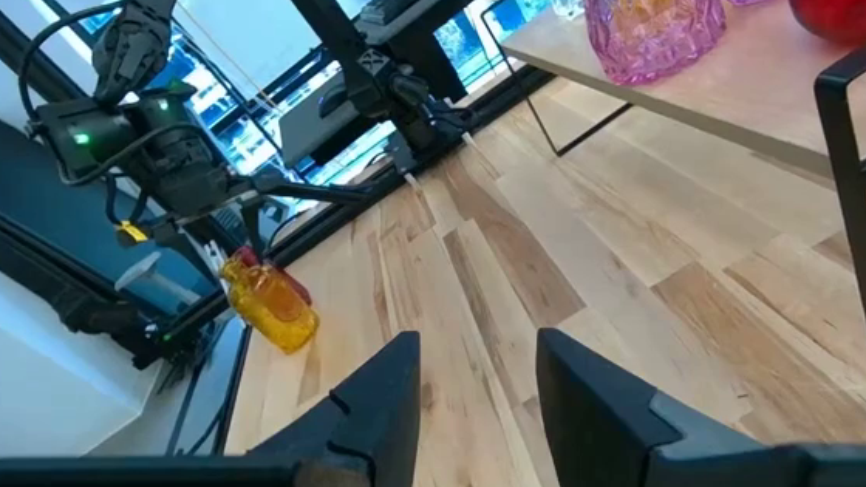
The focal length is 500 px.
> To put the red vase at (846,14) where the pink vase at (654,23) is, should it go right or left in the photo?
left
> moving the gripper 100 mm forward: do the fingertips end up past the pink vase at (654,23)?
no
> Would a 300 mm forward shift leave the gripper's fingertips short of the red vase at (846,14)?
no
